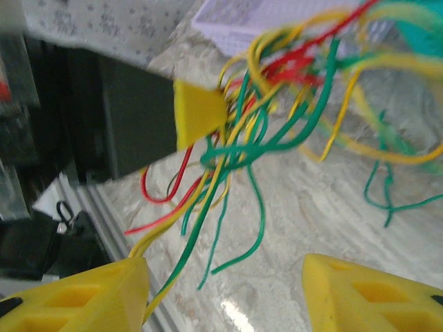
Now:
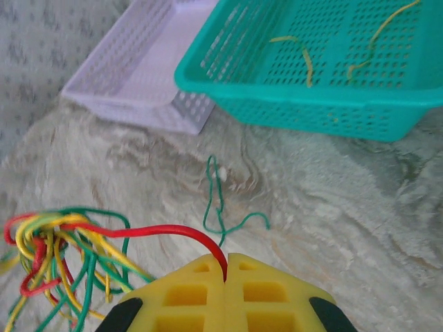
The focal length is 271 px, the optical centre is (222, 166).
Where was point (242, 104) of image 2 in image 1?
out of view
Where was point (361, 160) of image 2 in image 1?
out of view
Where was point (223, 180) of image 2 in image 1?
[392, 142]
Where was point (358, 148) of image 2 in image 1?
out of view
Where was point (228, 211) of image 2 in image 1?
[398, 184]
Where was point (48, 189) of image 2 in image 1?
hidden
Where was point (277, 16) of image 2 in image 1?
out of view
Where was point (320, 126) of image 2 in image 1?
out of view
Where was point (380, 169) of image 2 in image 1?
out of view
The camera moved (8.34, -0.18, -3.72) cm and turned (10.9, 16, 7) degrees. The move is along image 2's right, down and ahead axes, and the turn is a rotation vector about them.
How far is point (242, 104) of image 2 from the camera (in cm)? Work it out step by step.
Same point in image 1: out of view, so can't triangulate
Estimated depth: about 28.9 cm
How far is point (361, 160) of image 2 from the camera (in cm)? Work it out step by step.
Same point in image 1: out of view, so can't triangulate
Estimated depth: about 27.6 cm
